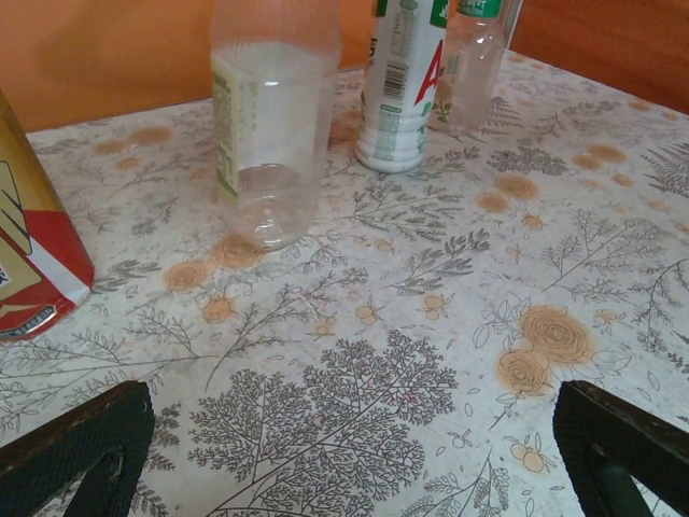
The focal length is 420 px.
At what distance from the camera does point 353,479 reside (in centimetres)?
19.4

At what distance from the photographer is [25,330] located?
0.231 m

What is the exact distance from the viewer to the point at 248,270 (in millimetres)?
290

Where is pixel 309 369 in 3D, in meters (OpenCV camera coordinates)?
(-0.020, 0.063, 0.235)

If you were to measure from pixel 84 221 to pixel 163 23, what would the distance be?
278mm

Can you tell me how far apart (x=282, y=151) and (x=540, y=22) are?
648mm

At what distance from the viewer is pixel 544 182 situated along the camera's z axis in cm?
39.9

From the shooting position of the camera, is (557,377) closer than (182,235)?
Yes

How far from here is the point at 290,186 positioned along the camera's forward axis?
0.303 metres

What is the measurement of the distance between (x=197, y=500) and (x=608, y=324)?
262 mm

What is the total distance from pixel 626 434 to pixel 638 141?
1.723ft

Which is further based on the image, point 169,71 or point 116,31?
point 169,71

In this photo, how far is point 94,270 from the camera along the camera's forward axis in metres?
0.267

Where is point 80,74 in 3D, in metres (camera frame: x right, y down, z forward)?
(-0.285, -0.197, 0.448)

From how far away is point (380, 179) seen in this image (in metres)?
0.386

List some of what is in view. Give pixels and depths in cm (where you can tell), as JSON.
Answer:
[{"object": "white bottle", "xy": [402, 86], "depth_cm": 33.4}, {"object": "clear bottle", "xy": [269, 140]}]

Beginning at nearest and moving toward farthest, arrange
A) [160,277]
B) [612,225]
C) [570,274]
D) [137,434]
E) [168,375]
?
[137,434], [168,375], [160,277], [570,274], [612,225]

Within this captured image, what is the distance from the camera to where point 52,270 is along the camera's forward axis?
9.00 inches
